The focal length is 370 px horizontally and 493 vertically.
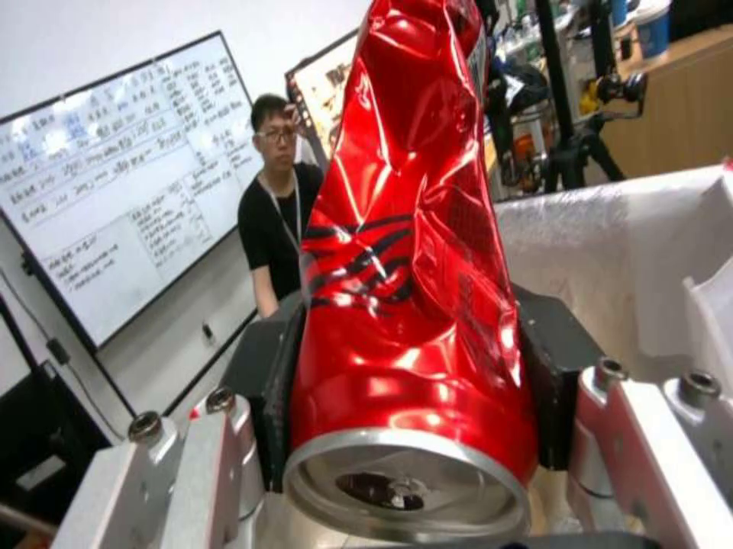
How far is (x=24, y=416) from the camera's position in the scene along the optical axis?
6.032ft

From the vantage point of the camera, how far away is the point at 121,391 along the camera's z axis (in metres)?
2.209

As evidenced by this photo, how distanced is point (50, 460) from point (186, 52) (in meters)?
1.923

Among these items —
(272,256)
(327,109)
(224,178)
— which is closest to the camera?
(327,109)

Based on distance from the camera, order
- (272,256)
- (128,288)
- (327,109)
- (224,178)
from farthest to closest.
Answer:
1. (224,178)
2. (128,288)
3. (272,256)
4. (327,109)

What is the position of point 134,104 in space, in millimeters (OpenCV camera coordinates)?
(-1342, -765, 2167)

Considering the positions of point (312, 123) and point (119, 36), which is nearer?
point (312, 123)

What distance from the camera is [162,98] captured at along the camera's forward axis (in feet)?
7.484

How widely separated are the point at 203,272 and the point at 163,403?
69.9cm

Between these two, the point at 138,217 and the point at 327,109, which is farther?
the point at 138,217

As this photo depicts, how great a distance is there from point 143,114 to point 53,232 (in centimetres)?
69.8

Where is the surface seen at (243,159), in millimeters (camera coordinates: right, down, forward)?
(-865, -642, 2677)

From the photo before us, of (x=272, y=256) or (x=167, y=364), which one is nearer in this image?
(x=272, y=256)

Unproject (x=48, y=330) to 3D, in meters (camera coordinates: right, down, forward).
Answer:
(-1.651, 0.203, 1.937)

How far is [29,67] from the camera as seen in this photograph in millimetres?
1910

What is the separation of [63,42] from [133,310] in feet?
3.769

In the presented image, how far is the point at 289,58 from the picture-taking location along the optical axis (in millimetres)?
3063

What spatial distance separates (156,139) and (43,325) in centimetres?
96.5

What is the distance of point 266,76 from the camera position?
2905mm

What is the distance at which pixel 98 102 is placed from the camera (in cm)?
203.5

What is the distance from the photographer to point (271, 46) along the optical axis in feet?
9.631

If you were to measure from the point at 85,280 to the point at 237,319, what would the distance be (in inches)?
40.95

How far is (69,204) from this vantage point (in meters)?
1.920
